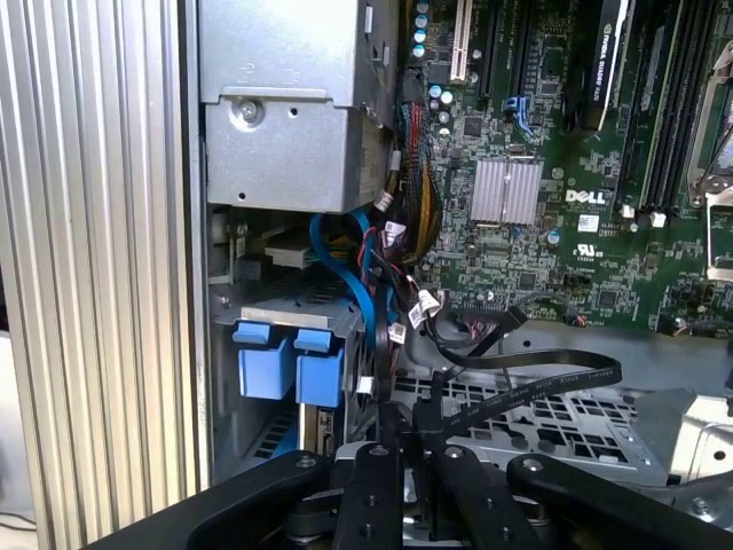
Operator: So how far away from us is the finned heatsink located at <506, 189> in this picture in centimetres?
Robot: 30.9
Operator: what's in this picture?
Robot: The inside of an open Dell desktop computer, with a green circuit board, loose cables, metal bays and blue plastic parts, and black gripper fingers at the bottom edge.
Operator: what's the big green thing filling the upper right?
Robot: It's a motherboard.
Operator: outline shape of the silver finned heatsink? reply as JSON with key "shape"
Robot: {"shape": "rectangular"}
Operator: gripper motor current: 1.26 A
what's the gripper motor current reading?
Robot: The gripper motor current is 1.26 A.
